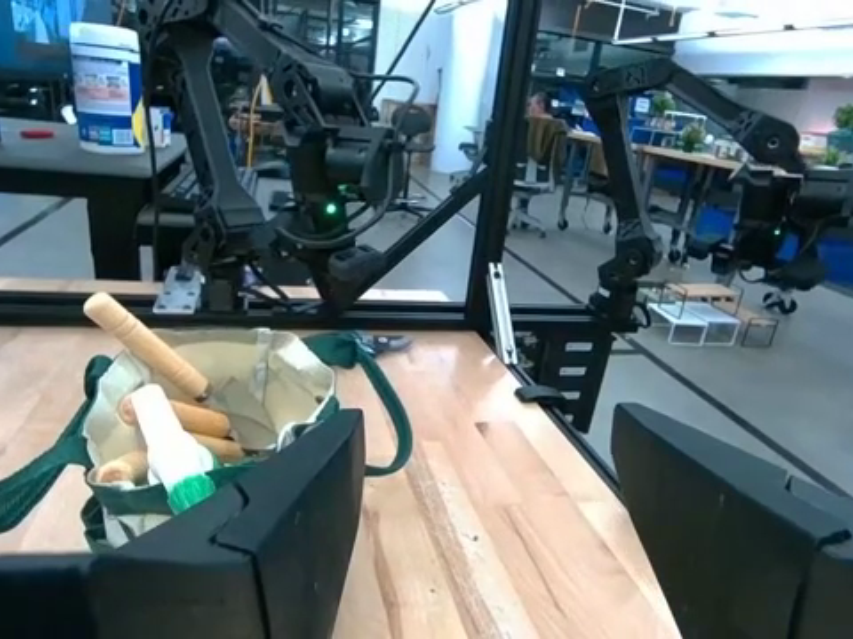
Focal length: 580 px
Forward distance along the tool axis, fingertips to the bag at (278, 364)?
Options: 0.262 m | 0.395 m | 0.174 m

0.262 m

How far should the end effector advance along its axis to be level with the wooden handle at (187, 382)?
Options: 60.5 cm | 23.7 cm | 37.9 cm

23.7 cm

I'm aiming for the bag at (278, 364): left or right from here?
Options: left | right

left

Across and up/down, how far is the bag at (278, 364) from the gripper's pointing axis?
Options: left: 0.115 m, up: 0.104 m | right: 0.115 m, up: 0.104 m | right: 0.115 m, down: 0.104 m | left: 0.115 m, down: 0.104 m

left: 0.115 m, down: 0.104 m

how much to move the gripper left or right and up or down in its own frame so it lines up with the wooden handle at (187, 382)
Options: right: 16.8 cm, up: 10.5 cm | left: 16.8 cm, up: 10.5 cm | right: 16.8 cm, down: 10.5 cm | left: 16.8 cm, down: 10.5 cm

left: 16.8 cm, down: 10.5 cm

